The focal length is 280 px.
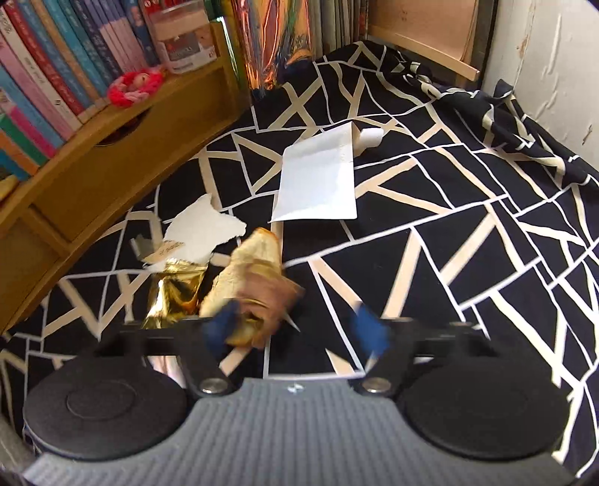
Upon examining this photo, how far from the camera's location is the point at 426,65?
275mm

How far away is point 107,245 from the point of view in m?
0.207

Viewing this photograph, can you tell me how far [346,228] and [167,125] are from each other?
19.6cm

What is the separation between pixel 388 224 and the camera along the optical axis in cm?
19.5

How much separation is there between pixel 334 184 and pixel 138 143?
7.34 inches

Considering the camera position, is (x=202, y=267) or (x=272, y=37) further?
(x=272, y=37)

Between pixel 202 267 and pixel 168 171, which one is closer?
pixel 202 267

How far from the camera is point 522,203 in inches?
7.67

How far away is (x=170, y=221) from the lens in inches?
8.39

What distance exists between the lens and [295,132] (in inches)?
10.28

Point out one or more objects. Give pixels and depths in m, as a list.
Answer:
- folded white sheet (318, 183): 0.216 m
- small white roll (369, 139): 0.225 m
- brown crumpled scrap (255, 288): 0.143 m
- black-and-cream patterned cloth (449, 232): 0.186 m
- gold foil wrapper (176, 295): 0.160 m

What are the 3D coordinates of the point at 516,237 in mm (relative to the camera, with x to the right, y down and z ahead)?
(180, -2, 177)

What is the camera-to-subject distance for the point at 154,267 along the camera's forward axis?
18.4 centimetres

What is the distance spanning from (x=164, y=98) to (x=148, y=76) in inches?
1.13

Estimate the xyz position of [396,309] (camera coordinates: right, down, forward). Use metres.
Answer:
(0.061, 0.042, 0.160)

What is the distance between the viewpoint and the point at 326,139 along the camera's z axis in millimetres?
233

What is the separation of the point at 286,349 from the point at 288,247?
0.071 meters

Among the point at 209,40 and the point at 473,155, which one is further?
the point at 473,155
